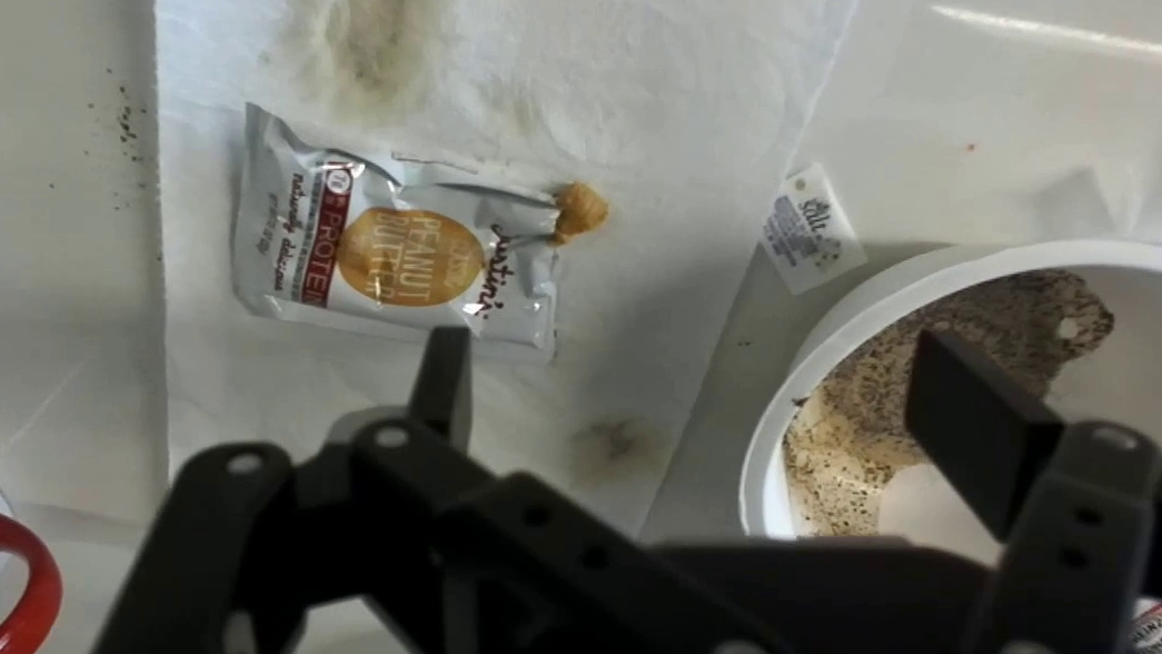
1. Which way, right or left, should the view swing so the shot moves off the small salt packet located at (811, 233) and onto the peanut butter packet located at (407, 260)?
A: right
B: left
B: left
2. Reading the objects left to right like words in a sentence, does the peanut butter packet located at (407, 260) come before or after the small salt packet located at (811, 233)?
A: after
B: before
B: before
